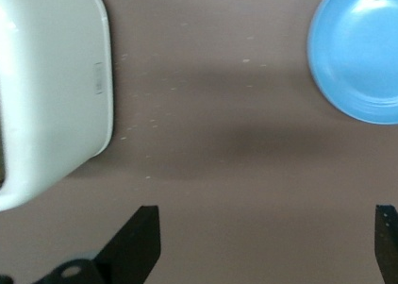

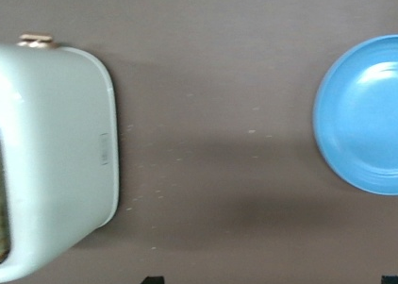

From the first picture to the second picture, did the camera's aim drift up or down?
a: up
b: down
a
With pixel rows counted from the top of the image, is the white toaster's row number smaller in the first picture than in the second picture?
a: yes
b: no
a
